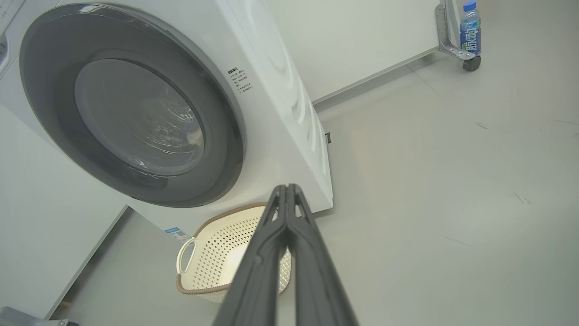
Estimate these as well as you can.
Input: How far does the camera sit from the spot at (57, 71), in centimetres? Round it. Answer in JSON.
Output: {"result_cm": 42}
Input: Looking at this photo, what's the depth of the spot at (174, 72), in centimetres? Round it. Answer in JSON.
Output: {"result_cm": 39}
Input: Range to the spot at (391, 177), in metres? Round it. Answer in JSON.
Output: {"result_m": 0.65}
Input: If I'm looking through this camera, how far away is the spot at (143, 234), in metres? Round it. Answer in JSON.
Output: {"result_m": 1.14}
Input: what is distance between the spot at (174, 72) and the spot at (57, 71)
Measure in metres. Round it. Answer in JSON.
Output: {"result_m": 0.26}
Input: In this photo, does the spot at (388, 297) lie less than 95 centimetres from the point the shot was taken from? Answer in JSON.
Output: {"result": true}
